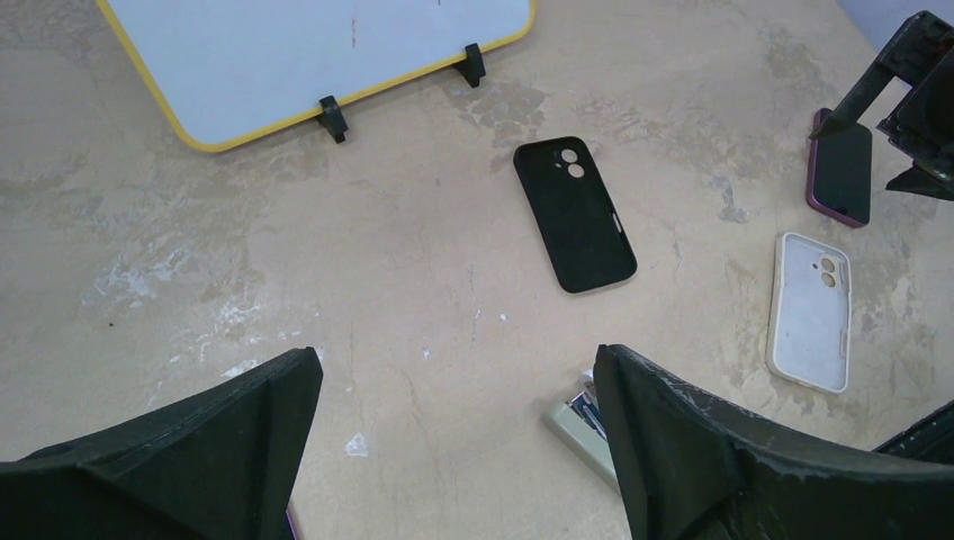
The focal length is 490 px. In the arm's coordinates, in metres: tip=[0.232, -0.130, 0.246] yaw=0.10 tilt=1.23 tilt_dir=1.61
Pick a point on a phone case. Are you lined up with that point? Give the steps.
Phone case: pixel (574, 213)
Going straight down, the gripper lands at: (420, 427)
Offset right in the picture ~ 0.132 m
Offset up in the picture ~ 0.192 m
Picture right, in the arm's axes = (cos(yaw), sin(yaw)) = (cos(0.10), sin(0.10)) = (0.995, 0.100)
Picture up, in the arm's axes = (-sin(yaw), cos(yaw)) = (-0.100, 0.995)
Move = offset right * picture right + offset up * picture up = 0.132 * (0.995, 0.100) + 0.192 * (-0.100, 0.995) = (0.112, 0.204) m
New position = tip + move = (0.232, -0.130) + (0.112, 0.204) = (0.344, 0.074) m
Distance to move = sqrt(0.112**2 + 0.204**2) = 0.233 m
Lined up (within 0.02 m)? 0.233 >= 0.02, so no
